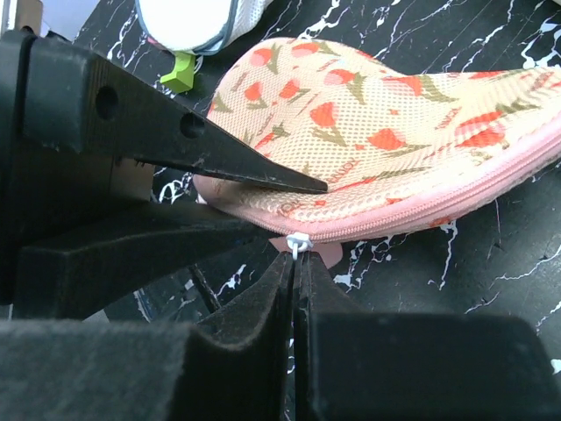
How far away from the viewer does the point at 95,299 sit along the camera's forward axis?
0.340 ft

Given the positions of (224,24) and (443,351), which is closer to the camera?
(443,351)

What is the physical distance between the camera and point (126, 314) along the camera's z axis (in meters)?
0.418

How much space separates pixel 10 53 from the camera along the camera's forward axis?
0.084 m

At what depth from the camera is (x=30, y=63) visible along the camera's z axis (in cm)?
8.5

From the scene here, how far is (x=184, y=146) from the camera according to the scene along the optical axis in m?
0.121

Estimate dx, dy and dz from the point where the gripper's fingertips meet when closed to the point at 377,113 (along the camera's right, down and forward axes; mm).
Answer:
(41, -66, 32)

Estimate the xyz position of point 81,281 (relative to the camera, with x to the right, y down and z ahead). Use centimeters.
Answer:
(-4.8, 1.8, 9.7)

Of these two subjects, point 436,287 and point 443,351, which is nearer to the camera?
point 443,351

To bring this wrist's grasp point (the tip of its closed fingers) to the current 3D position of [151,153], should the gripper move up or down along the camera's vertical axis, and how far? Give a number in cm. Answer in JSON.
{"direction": "up", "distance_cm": 3.4}

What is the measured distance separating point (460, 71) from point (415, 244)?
0.136 m

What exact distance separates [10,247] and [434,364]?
3.81 inches

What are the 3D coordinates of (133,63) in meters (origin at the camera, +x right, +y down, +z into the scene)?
(-0.190, -0.191, 0.516)

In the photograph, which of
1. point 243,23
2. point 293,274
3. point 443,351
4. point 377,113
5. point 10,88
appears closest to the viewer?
point 443,351

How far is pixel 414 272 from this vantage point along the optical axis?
26.5 centimetres

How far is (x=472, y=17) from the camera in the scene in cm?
27.9

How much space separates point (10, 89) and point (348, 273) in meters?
0.246

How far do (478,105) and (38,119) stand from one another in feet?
0.525

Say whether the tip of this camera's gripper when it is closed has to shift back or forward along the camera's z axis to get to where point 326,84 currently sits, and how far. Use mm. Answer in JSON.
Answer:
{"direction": "forward", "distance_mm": 47}

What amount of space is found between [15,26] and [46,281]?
0.187 feet

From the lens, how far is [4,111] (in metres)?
0.086

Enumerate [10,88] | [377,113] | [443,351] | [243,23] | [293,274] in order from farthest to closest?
[243,23] → [377,113] → [293,274] → [10,88] → [443,351]

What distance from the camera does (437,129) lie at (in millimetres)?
163

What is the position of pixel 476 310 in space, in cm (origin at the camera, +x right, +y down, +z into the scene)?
(12.9, 6.6, 23.7)

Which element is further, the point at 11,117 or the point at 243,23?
the point at 243,23

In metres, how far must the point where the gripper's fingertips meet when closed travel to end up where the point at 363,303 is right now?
0.152
